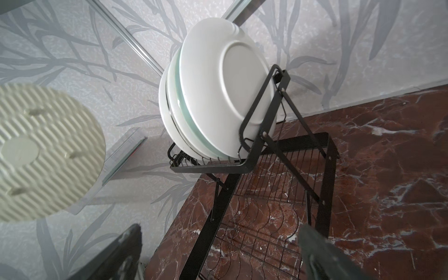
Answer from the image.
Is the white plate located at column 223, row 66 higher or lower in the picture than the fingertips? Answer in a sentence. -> In the picture, the white plate located at column 223, row 66 appears higher than the fingertips.
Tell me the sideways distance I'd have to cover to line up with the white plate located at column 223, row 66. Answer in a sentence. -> The arm's lateral step to align the jaws with the white plate located at column 223, row 66 is 0.4cm right.
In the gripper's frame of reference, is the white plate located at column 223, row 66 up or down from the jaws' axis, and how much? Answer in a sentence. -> On the wrist cam picture, the white plate located at column 223, row 66 is away from where the fingers aim, vertically, by 7.7cm up.
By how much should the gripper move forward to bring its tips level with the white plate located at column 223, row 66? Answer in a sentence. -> Only counting the approach direction, the white plate located at column 223, row 66 is forward of the fingertip plane by 15.1cm.
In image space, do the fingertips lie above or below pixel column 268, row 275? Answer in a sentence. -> In the image, the fingertips are above pixel column 268, row 275.
